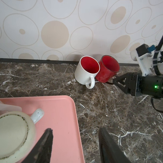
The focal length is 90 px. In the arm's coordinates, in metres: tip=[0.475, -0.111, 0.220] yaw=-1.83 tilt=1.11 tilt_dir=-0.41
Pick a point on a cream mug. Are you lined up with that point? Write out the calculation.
Cream mug: pixel (7, 135)
Where the gripper would land, going straight down: (53, 145)
Offset right in the picture ≈ -0.093 m
Offset up in the picture ≈ 0.011 m
Picture right, in the arm's axes = (cos(yaw), sin(yaw)) = (cos(-1.83), sin(-1.83)) = (-0.256, -0.967)
Picture up, in the arm's axes = (-sin(yaw), cos(yaw)) = (0.967, -0.256)
Move = offset right · picture right + offset up · picture up = -0.093 · (-0.256, -0.967) + 0.011 · (0.967, -0.256) = (0.034, 0.087) m
Target = tip + move = (0.475, -0.111) + (0.034, 0.087) = (0.509, -0.024) m
Distance to move = √(0.034² + 0.087²) = 0.093 m
Lined up (within 0.02 m)? 0.093 ≥ 0.02, so no
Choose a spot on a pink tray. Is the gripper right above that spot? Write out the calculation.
Pink tray: pixel (62, 107)
Where the gripper would land, going straight down: (53, 145)
Offset right in the picture ≈ 0.015 m
Offset up in the picture ≈ 0.103 m
Picture right, in the arm's axes = (cos(yaw), sin(yaw)) = (cos(-1.83), sin(-1.83)) = (-0.256, -0.967)
Picture up, in the arm's axes = (-sin(yaw), cos(yaw)) = (0.967, -0.256)
Move = offset right · picture right + offset up · picture up = 0.015 · (-0.256, -0.967) + 0.103 · (0.967, -0.256) = (0.096, -0.041) m
Target = tip + move = (0.475, -0.111) + (0.096, -0.041) = (0.571, -0.152) m
Distance to move = √(0.096² + (-0.041)²) = 0.104 m
Lined up (within 0.02 m)? 0.104 ≥ 0.02, so no
